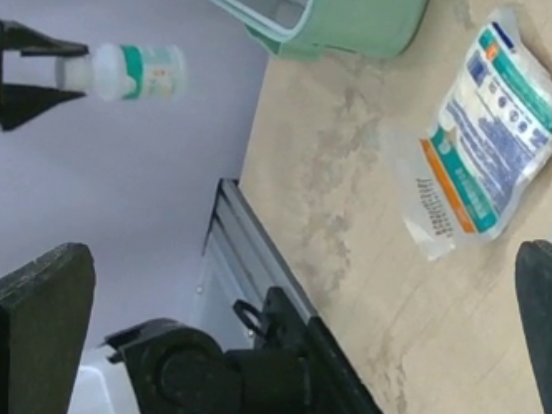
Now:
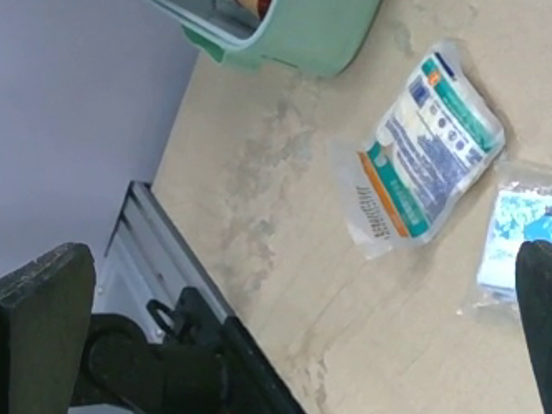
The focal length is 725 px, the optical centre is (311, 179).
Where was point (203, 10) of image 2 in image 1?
[261, 0]
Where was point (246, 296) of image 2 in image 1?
[327, 296]
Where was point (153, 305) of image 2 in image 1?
[239, 305]
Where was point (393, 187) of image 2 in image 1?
[458, 176]
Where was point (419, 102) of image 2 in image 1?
[478, 80]
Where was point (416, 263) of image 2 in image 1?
[487, 260]
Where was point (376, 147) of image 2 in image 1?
[440, 132]
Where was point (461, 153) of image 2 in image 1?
[524, 136]
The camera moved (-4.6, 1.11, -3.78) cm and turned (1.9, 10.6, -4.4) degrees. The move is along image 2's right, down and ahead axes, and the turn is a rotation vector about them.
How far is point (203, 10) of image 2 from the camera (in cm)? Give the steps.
In image 1: (261, 0)
Lens distortion: small
Without the rotation = (261, 0) rotated by (-1.9, -10.6, 4.4) degrees = (137, 12)
Disparity in x = 137 − 203 = -66 px
Pixels from centre = 137 − 311 = -174 px
Depth = (focal length × move right − pixels from centre × move ahead) ÷ disparity = (725 × (-4.6) − (-174) × (-3.78)) ÷ (-66) = (-3335 − 657.72) ÷ (-66) = -3992.72 ÷ (-66) = 60.5 cm
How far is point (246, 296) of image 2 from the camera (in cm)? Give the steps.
In image 1: (327, 296)
Lens distortion: small
Without the rotation = (327, 296) rotated by (-1.9, -10.6, 4.4) degrees = (181, 318)
Disparity in x = 181 − 246 = -65 px
Pixels from centre = 181 − 311 = -130 px
Depth = (focal length × move right − pixels from centre × move ahead) ÷ disparity = (725 × (-4.6) − (-130) × (-3.78)) ÷ (-65) = (-3335 − 491.4) ÷ (-65) = -3826.4 ÷ (-65) = 58.9 cm
